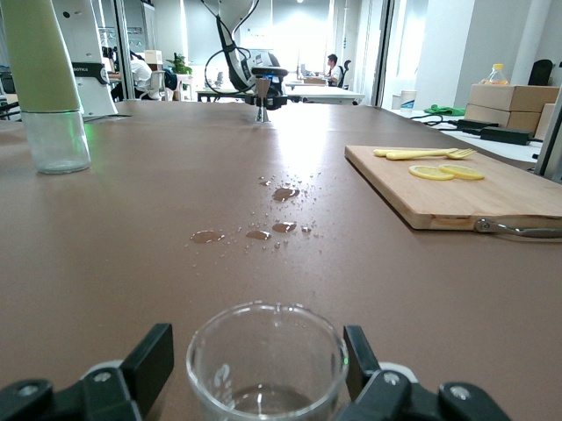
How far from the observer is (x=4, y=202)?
366 mm

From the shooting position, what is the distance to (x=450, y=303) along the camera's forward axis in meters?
0.226

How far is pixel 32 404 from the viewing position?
9.5 centimetres

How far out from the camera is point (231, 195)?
16.19 inches

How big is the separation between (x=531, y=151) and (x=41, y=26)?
943 millimetres

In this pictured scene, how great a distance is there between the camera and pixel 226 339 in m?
0.140

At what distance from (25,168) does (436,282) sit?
1.807 ft

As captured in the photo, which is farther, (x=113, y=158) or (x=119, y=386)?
(x=113, y=158)

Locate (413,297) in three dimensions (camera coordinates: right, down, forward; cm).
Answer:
(8.8, 5.8, 23.0)

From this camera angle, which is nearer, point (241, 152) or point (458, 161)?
point (458, 161)

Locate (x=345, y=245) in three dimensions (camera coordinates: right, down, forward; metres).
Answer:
(0.055, 0.029, 0.299)

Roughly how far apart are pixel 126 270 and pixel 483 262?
28.2 centimetres

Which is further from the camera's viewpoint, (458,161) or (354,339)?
(458,161)

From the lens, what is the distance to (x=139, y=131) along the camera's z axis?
2.659ft

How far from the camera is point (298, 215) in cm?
35.8

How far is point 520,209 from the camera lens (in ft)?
1.131

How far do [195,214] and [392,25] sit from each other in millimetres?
1495

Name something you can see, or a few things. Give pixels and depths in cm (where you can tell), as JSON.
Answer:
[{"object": "wooden cutting board", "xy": [457, 207], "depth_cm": 34.3}, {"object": "clear glass", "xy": [263, 355]}]
